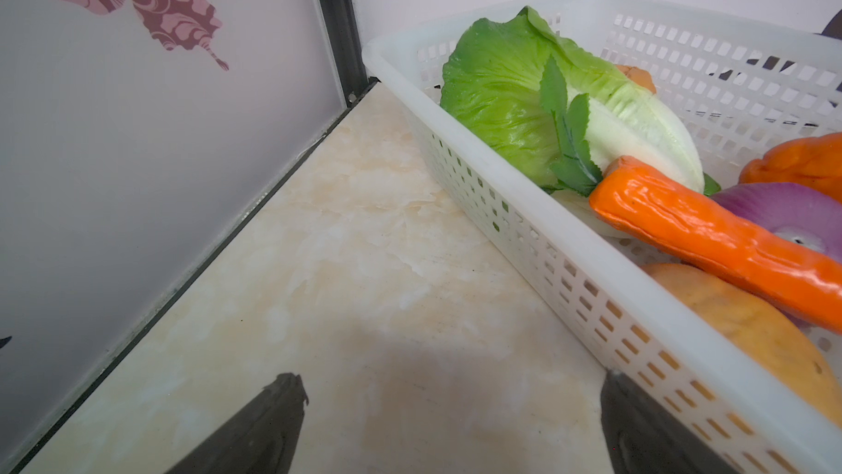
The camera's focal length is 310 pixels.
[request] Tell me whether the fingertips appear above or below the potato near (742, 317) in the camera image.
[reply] In the camera image, the fingertips are below the potato near (742, 317).
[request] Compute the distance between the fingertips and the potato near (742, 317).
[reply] The potato near (742, 317) lies roughly 11.9 cm from the fingertips.
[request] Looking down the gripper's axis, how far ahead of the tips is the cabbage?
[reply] The along-axis distance from the fingertips to the cabbage works out to 10.7 cm.
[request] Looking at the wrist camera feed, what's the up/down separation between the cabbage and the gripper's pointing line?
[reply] On the wrist cam picture, the cabbage is away from where the fingers aim, vertically, by 4.5 cm up.
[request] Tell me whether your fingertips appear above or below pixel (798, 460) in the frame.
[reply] The fingertips appear above pixel (798, 460) in the frame.
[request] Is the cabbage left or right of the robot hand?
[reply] In the photo, the cabbage is found to the right of the gripper.
